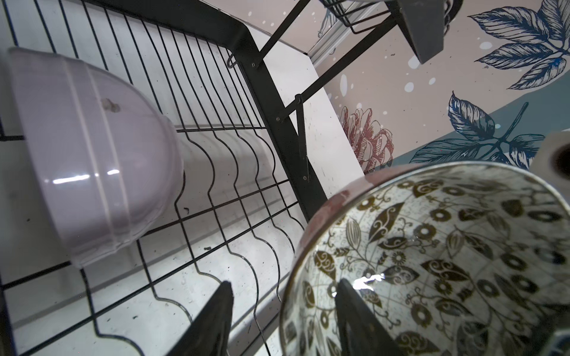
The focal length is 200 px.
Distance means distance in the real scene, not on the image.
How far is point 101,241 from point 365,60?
721 millimetres

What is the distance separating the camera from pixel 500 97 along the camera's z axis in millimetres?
445

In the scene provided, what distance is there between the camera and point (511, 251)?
10.1 cm

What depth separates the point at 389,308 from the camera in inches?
4.89

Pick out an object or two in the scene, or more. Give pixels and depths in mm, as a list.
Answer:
- lilac bowl (92,160): 87 mm

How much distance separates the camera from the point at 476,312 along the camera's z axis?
11.5 centimetres

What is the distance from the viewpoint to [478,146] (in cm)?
47.9

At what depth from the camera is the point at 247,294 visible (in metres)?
0.226

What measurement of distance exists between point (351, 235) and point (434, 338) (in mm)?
73

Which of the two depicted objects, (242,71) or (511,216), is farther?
(242,71)

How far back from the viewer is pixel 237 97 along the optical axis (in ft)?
1.086

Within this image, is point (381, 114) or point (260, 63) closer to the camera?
point (260, 63)

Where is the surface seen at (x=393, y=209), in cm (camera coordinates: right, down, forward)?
(6.3, 1.9, 11.5)

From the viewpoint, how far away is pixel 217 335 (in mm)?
74

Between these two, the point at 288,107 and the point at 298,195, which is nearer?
the point at 288,107

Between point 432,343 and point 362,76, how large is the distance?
0.665m

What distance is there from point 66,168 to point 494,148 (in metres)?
0.692

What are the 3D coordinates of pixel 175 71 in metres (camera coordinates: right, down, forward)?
(-0.143, -0.126, 0.266)
